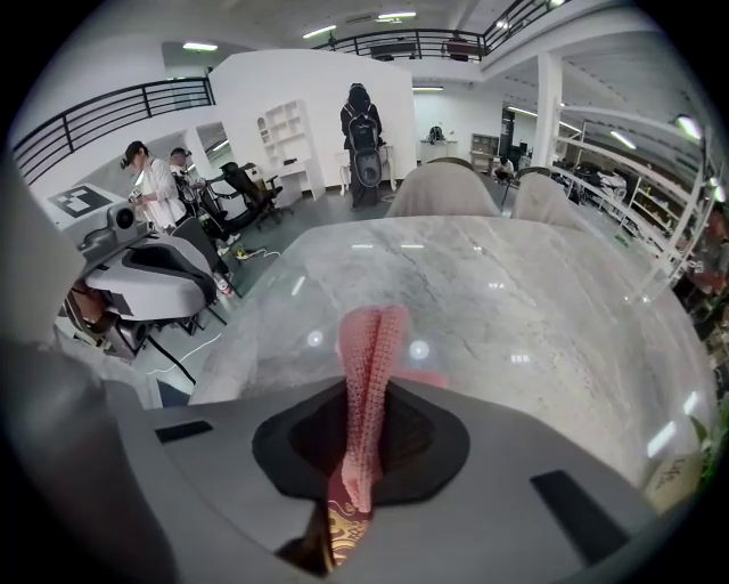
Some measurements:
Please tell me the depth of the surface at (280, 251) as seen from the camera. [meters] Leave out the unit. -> 1.828
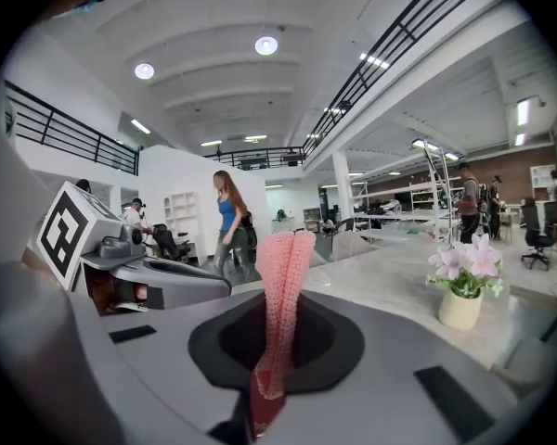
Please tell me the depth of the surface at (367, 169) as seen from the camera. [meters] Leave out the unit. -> 4.756
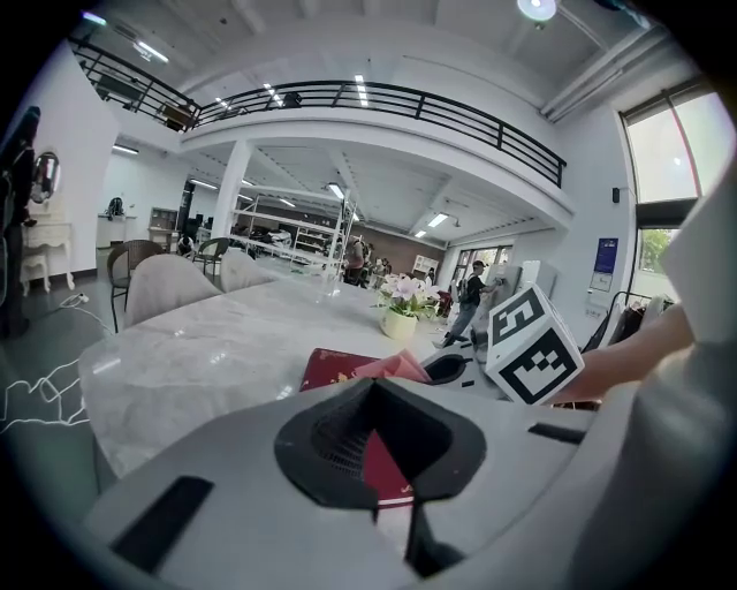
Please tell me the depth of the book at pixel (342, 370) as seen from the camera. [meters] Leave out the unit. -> 0.251
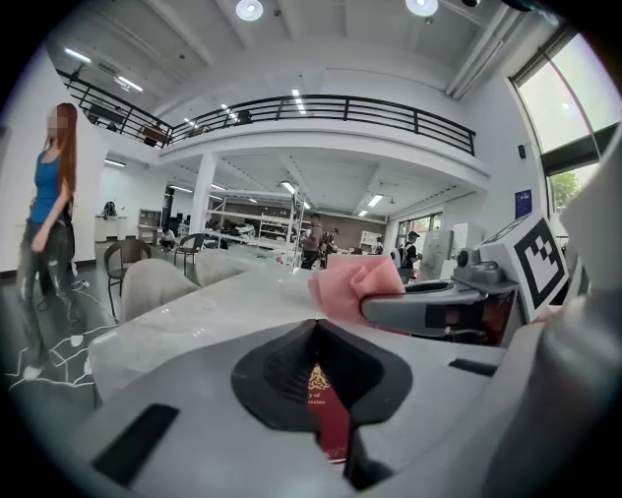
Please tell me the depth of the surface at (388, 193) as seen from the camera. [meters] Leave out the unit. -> 3.773
